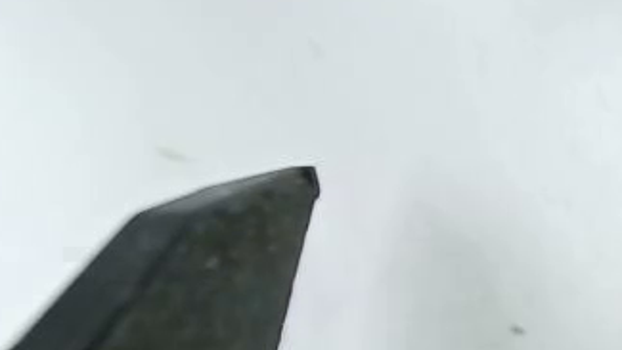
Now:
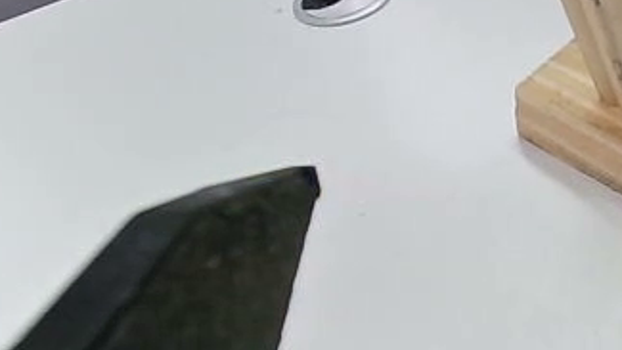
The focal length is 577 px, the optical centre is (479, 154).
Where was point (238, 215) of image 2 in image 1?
on the gripper
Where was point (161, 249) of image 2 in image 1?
on the gripper
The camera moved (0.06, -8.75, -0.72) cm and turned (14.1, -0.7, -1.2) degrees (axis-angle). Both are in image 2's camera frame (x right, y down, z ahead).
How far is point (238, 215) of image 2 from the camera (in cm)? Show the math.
Match in image 1: it moves with the camera, so can't triangulate
Estimated depth ≈ 7.5 cm
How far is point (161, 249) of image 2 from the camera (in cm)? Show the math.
Match in image 1: it moves with the camera, so can't triangulate
Estimated depth ≈ 6.2 cm
